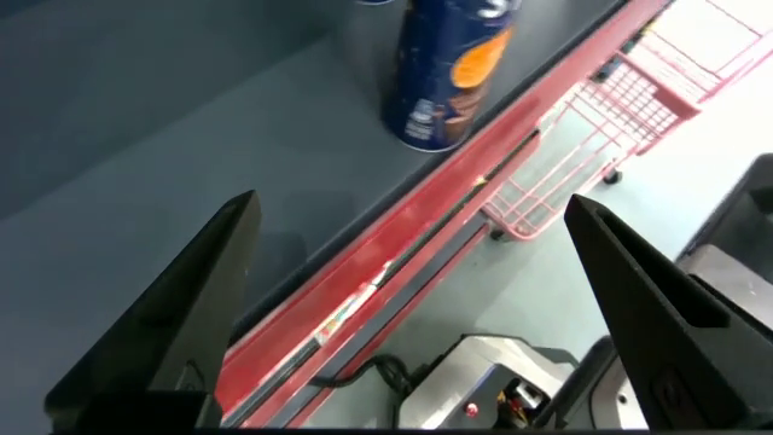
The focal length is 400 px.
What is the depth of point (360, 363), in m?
1.04
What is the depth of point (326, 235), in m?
0.25
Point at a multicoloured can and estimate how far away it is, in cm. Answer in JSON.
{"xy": [457, 30], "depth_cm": 19.7}
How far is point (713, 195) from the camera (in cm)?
156.0
